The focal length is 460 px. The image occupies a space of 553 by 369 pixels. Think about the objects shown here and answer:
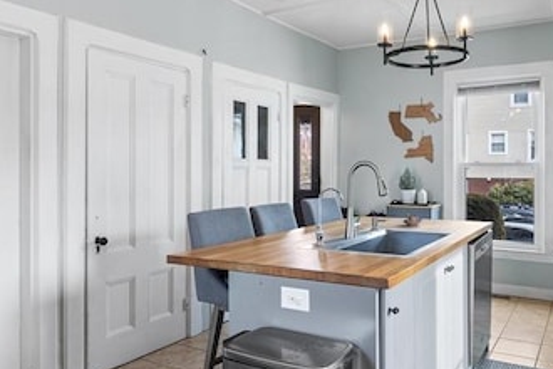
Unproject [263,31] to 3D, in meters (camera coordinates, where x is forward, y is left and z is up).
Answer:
(4.35, 0.08, 1.43)

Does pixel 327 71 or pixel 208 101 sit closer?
pixel 208 101

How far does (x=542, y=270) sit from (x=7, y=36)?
14.9 feet

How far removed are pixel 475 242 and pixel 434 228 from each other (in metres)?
0.26

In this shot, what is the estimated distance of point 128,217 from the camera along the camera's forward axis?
3.34m

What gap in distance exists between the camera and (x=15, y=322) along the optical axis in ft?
9.47

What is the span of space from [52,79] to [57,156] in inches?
17.2

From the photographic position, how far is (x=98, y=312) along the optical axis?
10.4ft

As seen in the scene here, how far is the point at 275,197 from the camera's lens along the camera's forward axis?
4561 mm

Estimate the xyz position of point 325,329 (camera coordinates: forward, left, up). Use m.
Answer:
(1.74, -0.20, -0.54)

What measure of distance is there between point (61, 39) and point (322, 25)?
2.51 meters

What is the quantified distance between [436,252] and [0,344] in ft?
7.84

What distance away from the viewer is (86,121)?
3.06m

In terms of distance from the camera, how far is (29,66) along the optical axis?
282 cm

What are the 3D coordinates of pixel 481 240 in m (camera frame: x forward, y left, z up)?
(2.77, -1.32, -0.36)

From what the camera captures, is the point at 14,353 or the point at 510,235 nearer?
the point at 14,353

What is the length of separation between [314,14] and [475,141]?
2111 millimetres

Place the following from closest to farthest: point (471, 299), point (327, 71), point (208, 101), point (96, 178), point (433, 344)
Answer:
point (433, 344), point (471, 299), point (96, 178), point (208, 101), point (327, 71)

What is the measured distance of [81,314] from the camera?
307 cm

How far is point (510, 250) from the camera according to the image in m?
4.34

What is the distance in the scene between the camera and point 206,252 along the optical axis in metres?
2.21

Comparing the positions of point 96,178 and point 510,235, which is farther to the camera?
point 510,235

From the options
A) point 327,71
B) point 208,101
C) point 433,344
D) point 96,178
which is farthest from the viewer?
point 327,71
